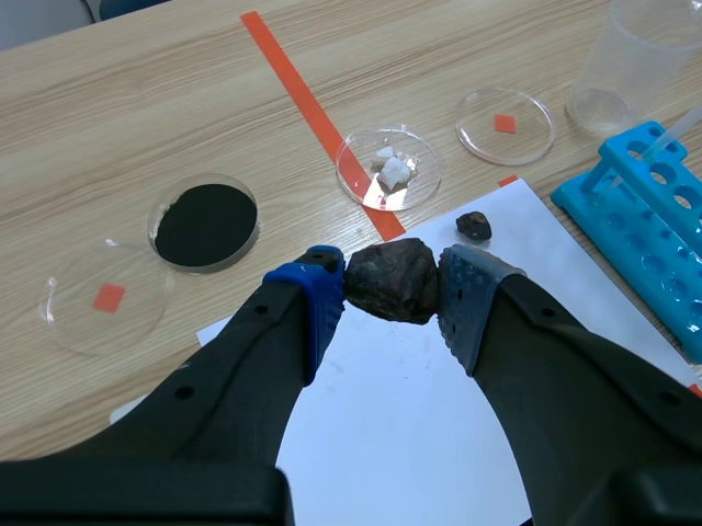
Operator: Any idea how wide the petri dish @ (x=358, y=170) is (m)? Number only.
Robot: 0.091
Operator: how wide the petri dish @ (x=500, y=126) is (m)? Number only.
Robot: 0.091
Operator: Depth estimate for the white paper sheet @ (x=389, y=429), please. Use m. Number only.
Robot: 0.282
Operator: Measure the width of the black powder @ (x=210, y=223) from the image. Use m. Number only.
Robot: 0.080
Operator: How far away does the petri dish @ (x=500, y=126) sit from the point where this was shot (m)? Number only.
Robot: 0.401
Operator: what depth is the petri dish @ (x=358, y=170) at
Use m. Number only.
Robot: 0.376
